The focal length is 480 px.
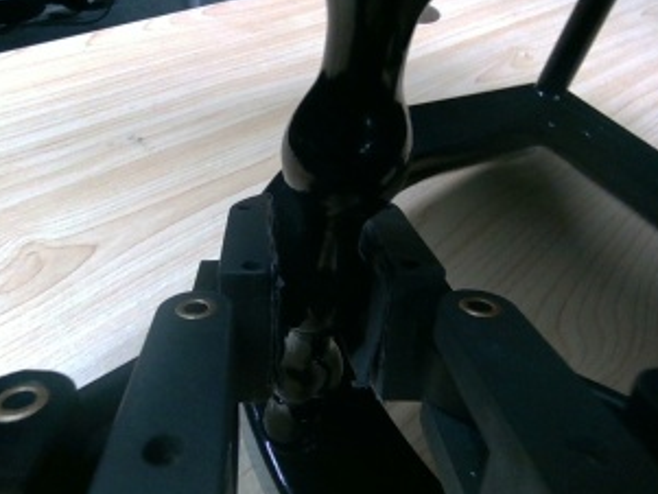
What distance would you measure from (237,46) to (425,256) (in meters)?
0.266

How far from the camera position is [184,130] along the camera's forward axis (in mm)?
237

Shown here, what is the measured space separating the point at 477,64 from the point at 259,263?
0.288 m

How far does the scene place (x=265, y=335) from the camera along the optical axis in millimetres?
83

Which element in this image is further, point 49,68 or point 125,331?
point 49,68

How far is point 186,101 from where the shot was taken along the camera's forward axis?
25.4 centimetres

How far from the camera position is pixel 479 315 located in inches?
3.03

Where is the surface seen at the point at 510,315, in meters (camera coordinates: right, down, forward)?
(0.028, 0.011, 0.078)

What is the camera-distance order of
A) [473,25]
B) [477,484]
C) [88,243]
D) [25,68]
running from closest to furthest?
[477,484] < [88,243] < [25,68] < [473,25]

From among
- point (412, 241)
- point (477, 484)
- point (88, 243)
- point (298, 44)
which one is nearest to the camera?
point (477, 484)

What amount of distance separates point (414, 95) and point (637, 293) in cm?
15.7

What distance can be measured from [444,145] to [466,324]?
172 millimetres

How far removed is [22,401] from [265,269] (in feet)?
0.133

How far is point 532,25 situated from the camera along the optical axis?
1.218 feet

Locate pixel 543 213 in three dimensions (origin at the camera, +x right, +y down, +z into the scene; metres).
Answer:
(0.097, -0.015, 0.227)

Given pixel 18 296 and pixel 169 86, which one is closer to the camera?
pixel 18 296

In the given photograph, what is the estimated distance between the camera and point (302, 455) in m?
0.104

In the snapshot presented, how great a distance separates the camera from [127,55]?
28.1cm

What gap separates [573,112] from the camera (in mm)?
260

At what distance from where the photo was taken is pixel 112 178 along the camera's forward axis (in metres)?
0.206

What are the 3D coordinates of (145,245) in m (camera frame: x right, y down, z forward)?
(-0.073, 0.000, 0.183)

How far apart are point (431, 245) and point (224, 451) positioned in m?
0.166

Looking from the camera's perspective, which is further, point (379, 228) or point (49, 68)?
point (49, 68)
